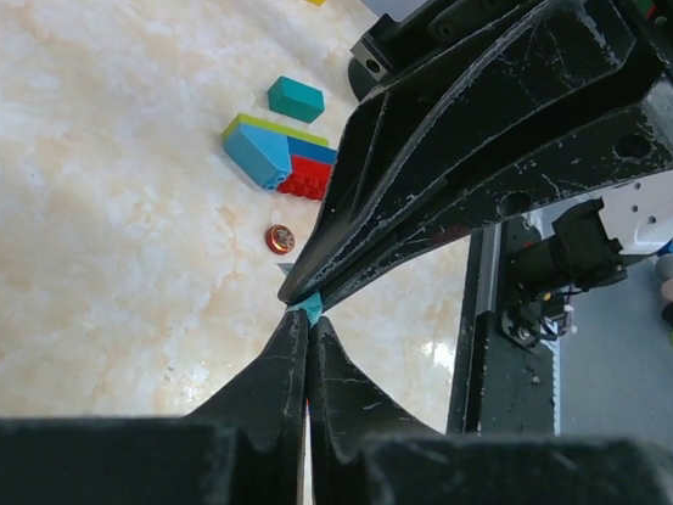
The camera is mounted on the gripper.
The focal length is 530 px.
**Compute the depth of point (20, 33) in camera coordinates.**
That's 378mm.

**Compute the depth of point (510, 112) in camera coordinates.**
That's 137mm.

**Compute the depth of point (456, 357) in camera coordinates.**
That's 555mm.

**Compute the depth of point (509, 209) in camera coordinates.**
That's 156mm.

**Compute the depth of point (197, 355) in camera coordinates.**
That's 371mm.

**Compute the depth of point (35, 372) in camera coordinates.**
That's 301mm.

